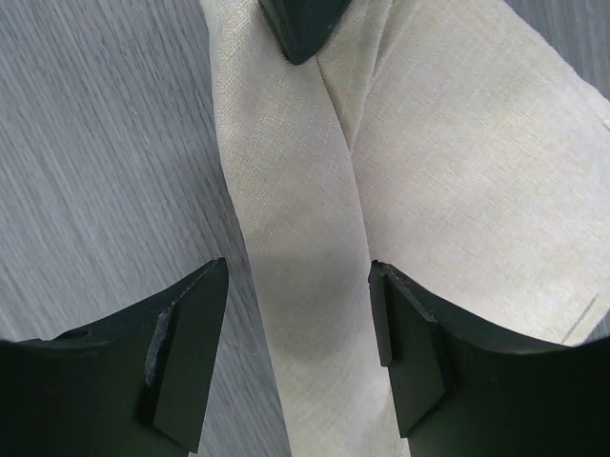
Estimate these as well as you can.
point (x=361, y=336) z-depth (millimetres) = 179
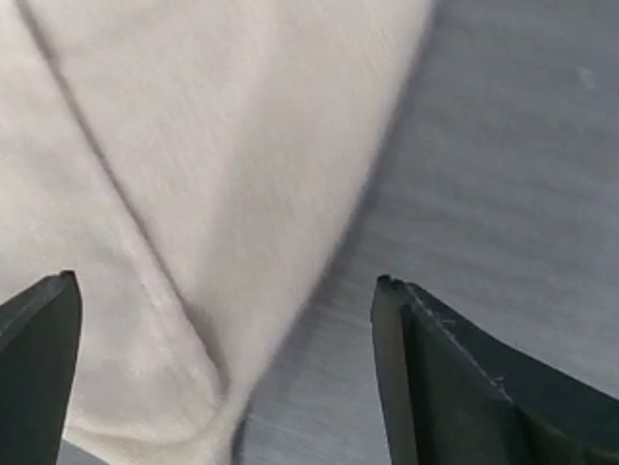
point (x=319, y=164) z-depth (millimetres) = 254
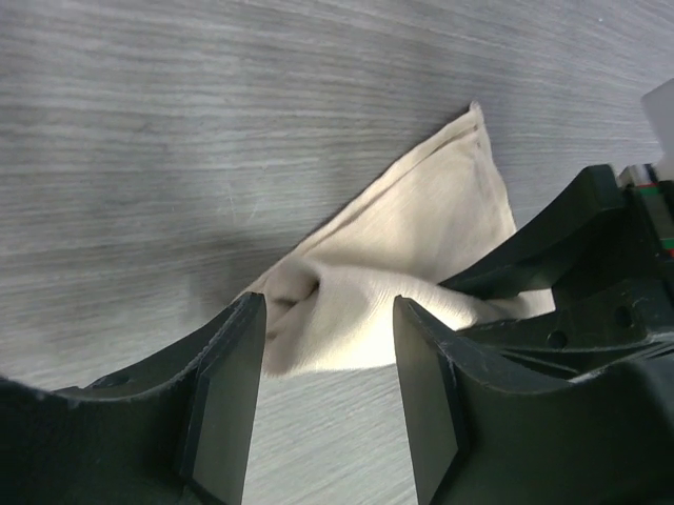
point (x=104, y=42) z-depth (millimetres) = 133
